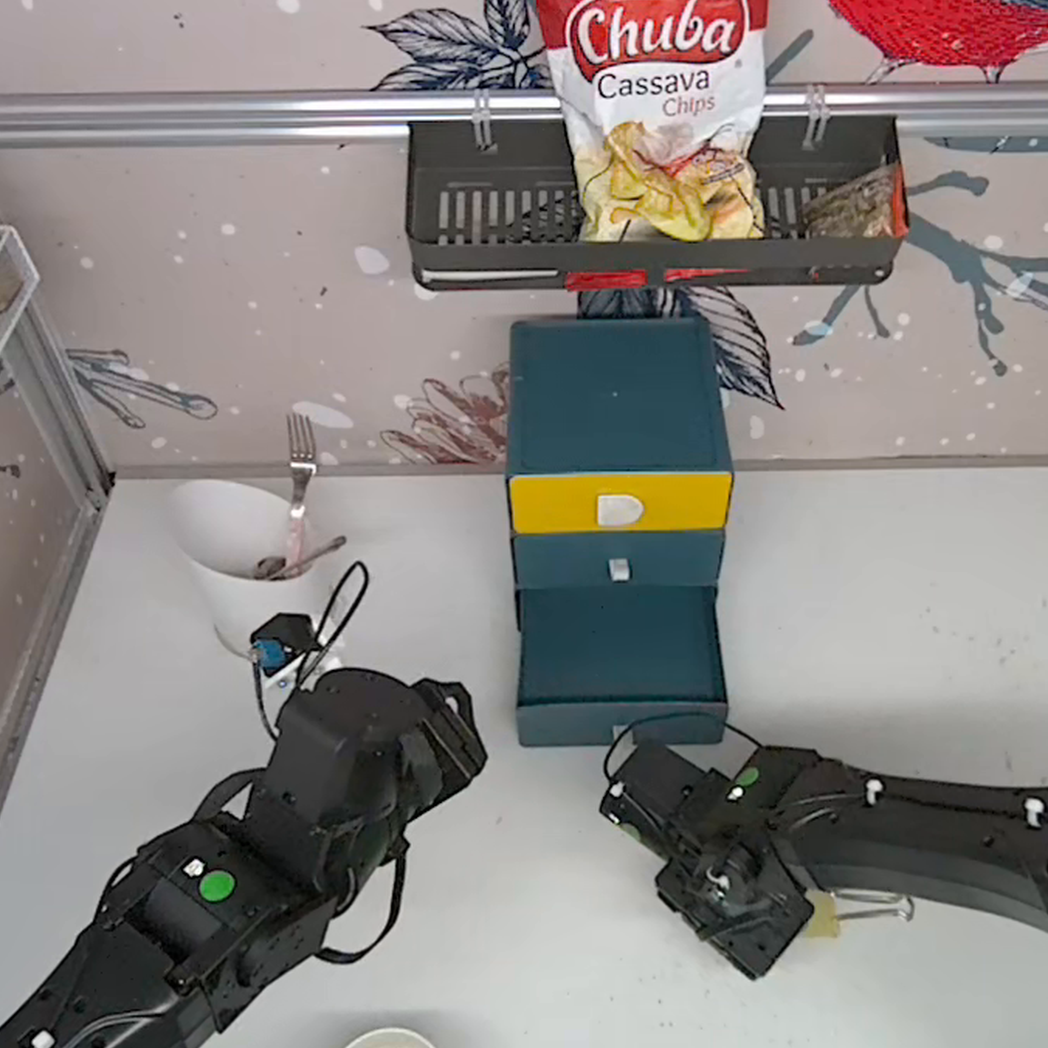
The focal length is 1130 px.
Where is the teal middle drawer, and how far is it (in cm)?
(630, 557), 100.2 cm
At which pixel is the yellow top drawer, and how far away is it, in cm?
(627, 501), 94.4 cm
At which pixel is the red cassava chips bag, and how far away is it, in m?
(658, 34), 0.819 m
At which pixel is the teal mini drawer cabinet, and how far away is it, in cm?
(619, 475), 92.1 cm
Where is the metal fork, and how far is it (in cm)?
(303, 436), 104.3 cm
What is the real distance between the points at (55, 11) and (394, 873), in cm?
74.1
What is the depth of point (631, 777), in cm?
73.7
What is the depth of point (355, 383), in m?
1.205
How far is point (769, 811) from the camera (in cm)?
64.6
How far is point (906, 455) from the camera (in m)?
1.272
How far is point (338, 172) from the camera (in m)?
1.022
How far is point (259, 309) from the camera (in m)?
1.140
